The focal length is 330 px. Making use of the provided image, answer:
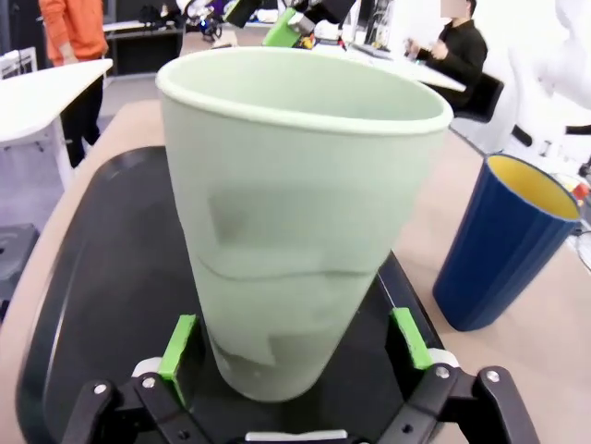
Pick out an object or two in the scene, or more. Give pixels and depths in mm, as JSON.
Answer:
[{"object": "pale green tumbler", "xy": [295, 230], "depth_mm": 77}]

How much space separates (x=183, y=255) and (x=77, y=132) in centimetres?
189.6

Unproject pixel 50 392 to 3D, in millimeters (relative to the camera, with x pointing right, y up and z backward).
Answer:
(-146, -98, -144)

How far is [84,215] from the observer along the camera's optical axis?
0.263m

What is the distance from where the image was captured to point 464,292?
0.206 metres

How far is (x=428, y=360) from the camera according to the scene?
100mm

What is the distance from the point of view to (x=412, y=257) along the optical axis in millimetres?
277

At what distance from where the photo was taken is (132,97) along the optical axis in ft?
10.012

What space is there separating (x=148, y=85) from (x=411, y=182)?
13.510ft

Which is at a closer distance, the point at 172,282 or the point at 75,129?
the point at 172,282

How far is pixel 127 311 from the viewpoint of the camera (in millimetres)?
200

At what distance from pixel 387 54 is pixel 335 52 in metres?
0.690

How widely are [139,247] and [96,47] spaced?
1.830 meters

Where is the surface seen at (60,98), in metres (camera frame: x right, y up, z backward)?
(-0.490, 0.269, -0.542)

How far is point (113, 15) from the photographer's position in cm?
300.2

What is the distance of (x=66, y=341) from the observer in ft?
0.566

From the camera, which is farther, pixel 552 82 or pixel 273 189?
pixel 552 82

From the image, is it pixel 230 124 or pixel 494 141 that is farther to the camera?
pixel 494 141
